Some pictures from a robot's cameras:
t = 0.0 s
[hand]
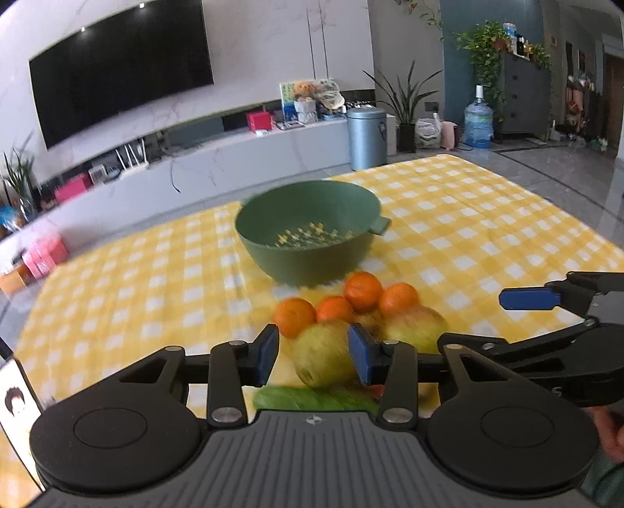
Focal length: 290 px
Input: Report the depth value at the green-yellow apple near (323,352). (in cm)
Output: 23.0 cm, roughly.
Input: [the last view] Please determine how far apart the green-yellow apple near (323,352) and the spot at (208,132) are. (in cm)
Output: Estimated: 192.1 cm.
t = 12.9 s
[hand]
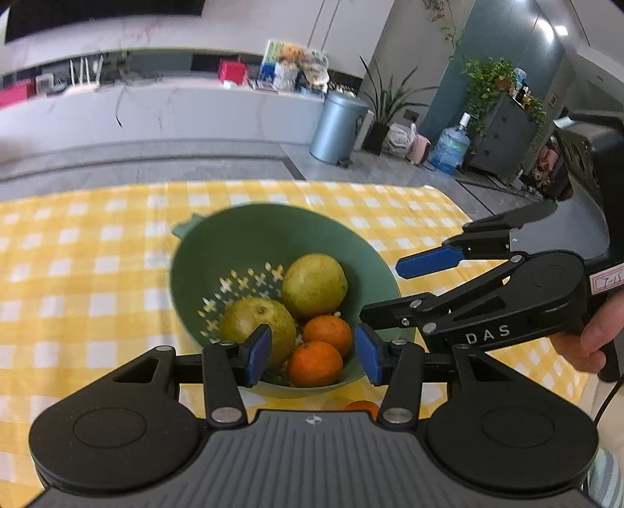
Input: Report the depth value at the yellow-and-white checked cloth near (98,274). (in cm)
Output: 25.5 cm from the camera.
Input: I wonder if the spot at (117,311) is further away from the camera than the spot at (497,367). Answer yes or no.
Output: yes
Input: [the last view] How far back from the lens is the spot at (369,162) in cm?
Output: It's 183.2 cm away.
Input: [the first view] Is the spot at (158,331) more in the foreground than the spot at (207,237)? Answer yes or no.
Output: yes
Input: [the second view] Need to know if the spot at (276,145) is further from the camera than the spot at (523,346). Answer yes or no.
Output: yes
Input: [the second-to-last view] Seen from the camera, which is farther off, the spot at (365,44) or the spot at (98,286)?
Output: The spot at (365,44) sits farther back.
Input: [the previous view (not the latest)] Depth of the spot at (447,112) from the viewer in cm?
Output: Approximately 222.5 cm.
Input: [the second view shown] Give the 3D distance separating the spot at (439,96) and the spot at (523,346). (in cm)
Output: Just about 243.1 cm.
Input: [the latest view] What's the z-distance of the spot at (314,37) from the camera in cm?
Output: 142.3 cm, roughly.
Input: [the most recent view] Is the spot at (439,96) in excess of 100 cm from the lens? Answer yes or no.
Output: yes
